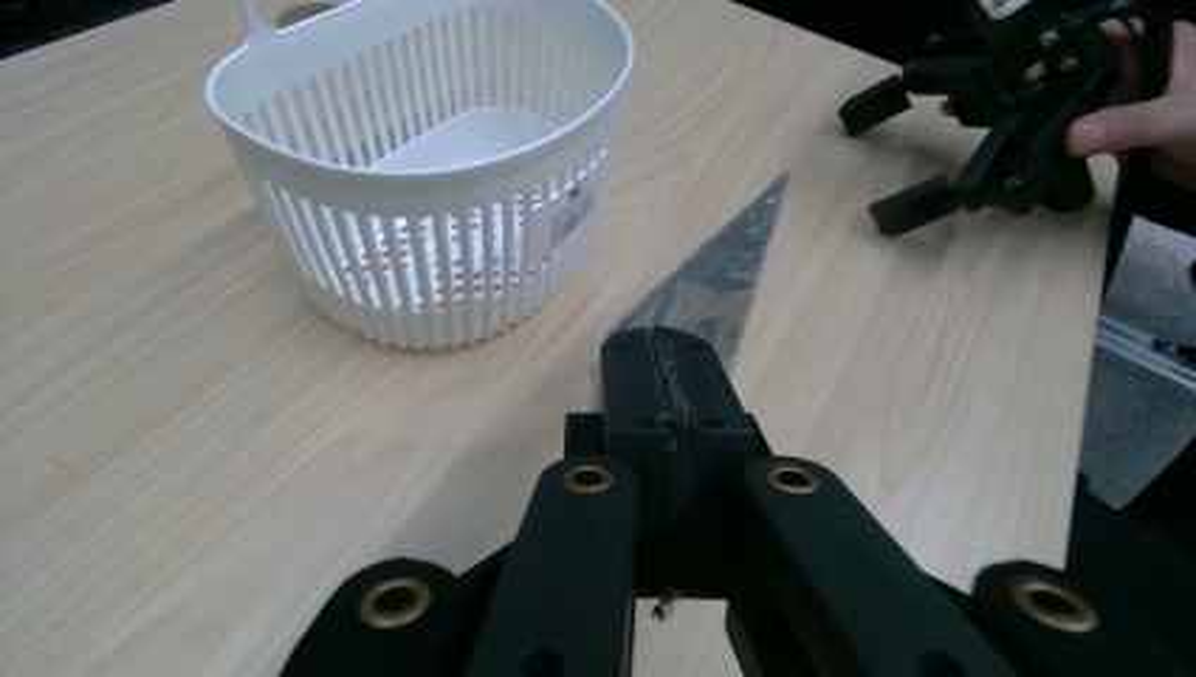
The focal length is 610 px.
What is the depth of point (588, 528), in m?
0.07
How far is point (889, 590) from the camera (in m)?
0.06
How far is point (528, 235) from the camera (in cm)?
22.6
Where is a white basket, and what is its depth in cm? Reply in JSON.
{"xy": [416, 114], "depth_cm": 29.4}
